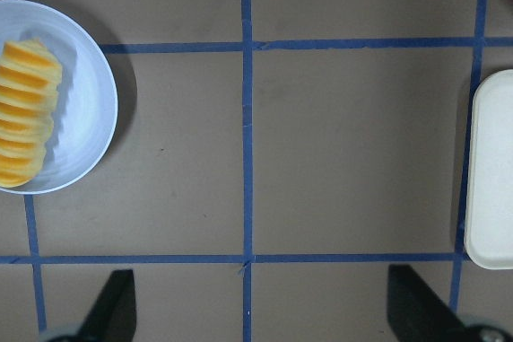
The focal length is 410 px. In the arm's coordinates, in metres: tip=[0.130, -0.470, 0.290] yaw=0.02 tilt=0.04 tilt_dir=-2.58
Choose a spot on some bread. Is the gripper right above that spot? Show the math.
Bread: at (18, 113)
Spot straight below the gripper: (248, 149)
Gap right in the image ≈ -0.224 m
Gap up in the image ≈ 0.048 m
Image right, in the arm's axes = (cos(yaw), sin(yaw)) = (cos(0.02), sin(0.02)) = (1.000, 0.020)
Image up, in the arm's axes = (-sin(yaw), cos(yaw)) = (-0.020, 1.000)
Move = gap right × image right + gap up × image up = -0.224 × (1.000, 0.020) + 0.048 × (-0.020, 1.000) = (-0.225, 0.044) m
Goal = tip + move = (0.130, -0.470) + (-0.225, 0.044) = (-0.095, -0.426) m
Distance to move = √((-0.225)² + 0.044²) = 0.229 m
Lined up (within 0.02 m)? 0.229 ≥ 0.02, so no
